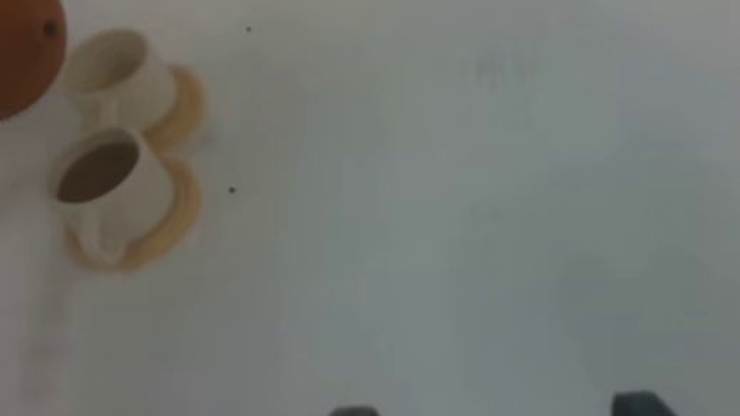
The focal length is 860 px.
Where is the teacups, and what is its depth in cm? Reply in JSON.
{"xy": [107, 181], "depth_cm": 47.6}
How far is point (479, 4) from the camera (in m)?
0.56
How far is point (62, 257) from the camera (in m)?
0.49
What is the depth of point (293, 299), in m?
0.45
